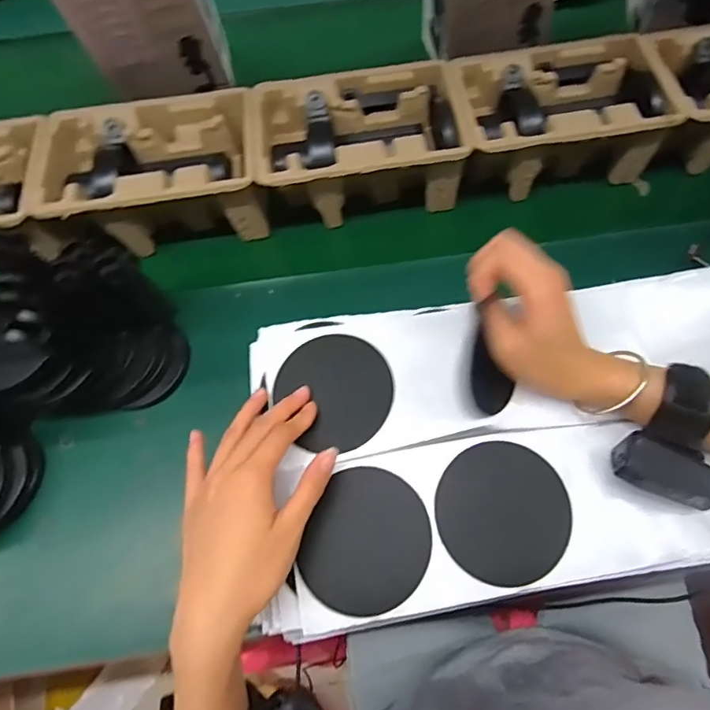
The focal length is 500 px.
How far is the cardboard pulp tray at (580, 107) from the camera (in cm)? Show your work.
Edges: (473, 154), (685, 119)
Physical size ≈ 25.2 cm
Apparent size = √((685 - 473)² + (154 - 119)²) = 215 px
Distance from the camera = focal length · physical size / apparent size = 500 · 25.2 / 215 = 58.6 cm
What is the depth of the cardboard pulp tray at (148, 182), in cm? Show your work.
Edges: (27, 201), (251, 171)
Physical size ≈ 25.8 cm
Apparent size = √((251 - 27)² + (201 - 171)²) = 226 px
Distance from the camera = focal length · physical size / apparent size = 500 · 25.8 / 226 = 57.1 cm
